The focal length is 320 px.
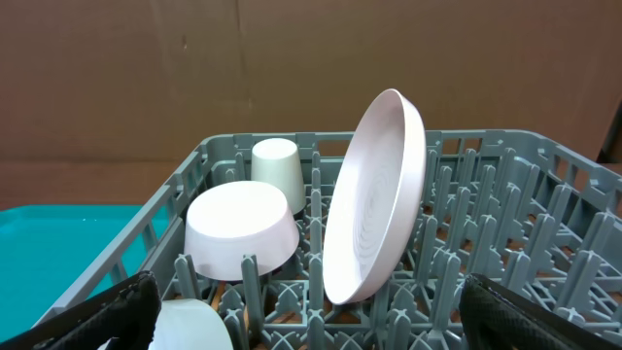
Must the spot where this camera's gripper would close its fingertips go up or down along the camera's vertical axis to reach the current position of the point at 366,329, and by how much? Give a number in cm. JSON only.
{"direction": "down", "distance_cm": 9.8}

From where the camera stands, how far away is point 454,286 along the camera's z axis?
0.798ft

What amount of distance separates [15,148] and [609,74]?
45.36 inches

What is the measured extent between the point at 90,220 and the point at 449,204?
1.703ft

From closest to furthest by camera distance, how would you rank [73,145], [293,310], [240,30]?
1. [293,310]
2. [240,30]
3. [73,145]

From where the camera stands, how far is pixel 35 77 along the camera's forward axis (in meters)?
0.590

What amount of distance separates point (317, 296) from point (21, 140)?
752mm

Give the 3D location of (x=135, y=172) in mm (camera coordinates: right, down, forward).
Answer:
(-346, -3, 629)

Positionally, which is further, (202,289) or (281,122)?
(281,122)

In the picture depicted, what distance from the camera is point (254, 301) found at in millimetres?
258

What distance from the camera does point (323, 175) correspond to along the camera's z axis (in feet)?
1.605

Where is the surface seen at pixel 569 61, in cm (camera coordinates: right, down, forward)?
(43.9, -18.9, 52.5)

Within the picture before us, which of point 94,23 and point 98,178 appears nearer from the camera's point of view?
point 94,23

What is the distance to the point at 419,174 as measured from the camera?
0.187 m

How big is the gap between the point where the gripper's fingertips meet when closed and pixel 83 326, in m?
0.056

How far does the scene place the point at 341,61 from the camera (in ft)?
1.778

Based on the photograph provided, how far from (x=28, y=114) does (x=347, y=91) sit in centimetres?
63.6

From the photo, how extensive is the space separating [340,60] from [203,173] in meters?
0.299

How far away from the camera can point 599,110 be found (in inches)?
21.99

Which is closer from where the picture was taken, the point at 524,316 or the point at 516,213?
the point at 524,316

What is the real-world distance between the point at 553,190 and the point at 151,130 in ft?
2.228

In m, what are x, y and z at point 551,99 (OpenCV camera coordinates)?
(0.432, -0.132, 0.554)

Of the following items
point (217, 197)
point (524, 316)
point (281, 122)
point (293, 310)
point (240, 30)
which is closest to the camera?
point (524, 316)

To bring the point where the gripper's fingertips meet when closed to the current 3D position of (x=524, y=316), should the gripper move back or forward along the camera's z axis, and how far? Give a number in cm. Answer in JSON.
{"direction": "back", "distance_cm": 2.7}

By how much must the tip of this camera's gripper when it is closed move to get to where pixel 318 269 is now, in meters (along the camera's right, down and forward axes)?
(0.008, 0.038, 0.144)

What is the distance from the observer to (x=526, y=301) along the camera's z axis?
0.072 m

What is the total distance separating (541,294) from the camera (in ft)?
1.012
